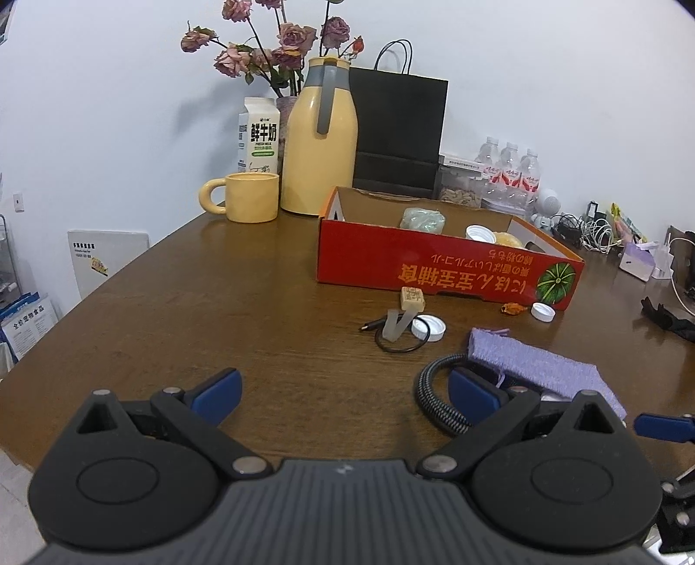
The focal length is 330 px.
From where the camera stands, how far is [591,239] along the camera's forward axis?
0.754 metres

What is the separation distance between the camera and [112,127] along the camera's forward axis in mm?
728

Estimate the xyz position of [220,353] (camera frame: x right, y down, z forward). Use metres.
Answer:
(-0.095, 0.048, 0.232)

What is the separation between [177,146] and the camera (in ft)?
2.533

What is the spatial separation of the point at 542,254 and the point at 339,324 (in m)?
0.243

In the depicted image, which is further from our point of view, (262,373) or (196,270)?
(196,270)

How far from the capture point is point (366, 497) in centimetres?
5.0

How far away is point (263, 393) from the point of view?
0.202 meters

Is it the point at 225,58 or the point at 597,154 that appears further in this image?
the point at 597,154

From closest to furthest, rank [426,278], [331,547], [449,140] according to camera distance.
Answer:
[331,547] → [426,278] → [449,140]

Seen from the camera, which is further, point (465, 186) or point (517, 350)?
point (465, 186)

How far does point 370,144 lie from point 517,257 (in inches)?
18.81

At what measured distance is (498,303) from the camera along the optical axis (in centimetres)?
35.4

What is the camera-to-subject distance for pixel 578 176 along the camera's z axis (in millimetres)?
761

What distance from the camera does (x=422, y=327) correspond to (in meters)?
0.275

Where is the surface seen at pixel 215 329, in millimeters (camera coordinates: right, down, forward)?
(-110, 33, 258)

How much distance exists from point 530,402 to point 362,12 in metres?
0.910

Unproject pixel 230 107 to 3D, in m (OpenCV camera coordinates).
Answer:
(-0.307, -0.489, 0.727)

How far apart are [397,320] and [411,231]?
0.092 metres

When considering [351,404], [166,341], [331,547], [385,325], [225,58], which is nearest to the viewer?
[331,547]

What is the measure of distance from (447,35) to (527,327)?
771 millimetres

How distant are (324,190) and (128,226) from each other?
73.8 cm

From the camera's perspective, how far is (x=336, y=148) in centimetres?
55.0
